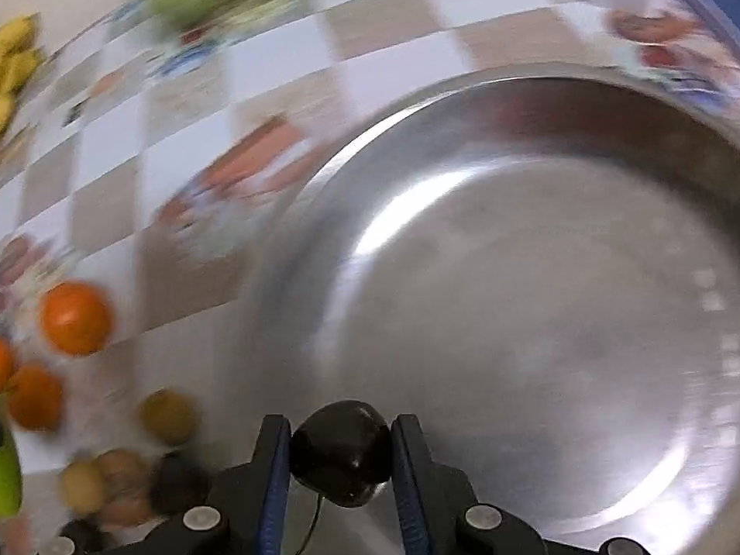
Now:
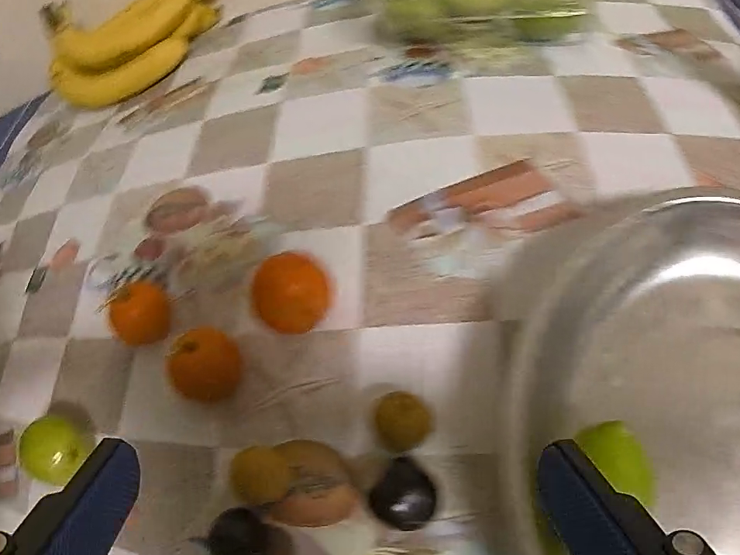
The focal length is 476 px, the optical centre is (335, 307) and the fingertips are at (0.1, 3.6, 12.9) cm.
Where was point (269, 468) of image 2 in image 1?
[89, 481]
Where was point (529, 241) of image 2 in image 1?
[278, 201]
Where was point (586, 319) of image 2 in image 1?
[327, 270]
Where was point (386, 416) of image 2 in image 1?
[147, 416]
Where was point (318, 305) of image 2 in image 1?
[97, 324]
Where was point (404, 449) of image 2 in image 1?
[177, 443]
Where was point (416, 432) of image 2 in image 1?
[181, 424]
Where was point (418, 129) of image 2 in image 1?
[184, 117]
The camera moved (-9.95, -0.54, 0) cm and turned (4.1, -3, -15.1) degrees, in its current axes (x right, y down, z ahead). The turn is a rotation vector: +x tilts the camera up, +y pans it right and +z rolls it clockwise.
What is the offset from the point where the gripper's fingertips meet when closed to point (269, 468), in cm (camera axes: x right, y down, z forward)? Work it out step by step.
In image 1: (89, 481)
Lens distortion: too large to triangulate
Depth by eye ≈ 19.1 cm
Right of the camera ≈ -2.7 cm
Down from the camera ≈ 6.8 cm
From the fingertips = (right, down, depth) − fingertips = (-2.7, 6.8, 19.1) − (0.1, 3.6, 12.9) = (-2.8, 3.2, 6.2) cm
Between the fingers? no
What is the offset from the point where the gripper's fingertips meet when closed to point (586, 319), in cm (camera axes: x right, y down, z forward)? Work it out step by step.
In image 1: (327, 270)
Lens distortion: too large to triangulate
Depth by eye ≈ 18.7 cm
Right of the camera ≈ 11.0 cm
Down from the camera ≈ 0.5 cm
From the fingertips = (right, down, depth) − fingertips = (11.0, 0.5, 18.7) − (0.1, 3.6, 12.9) = (10.9, -3.1, 5.8) cm
Between the fingers? no
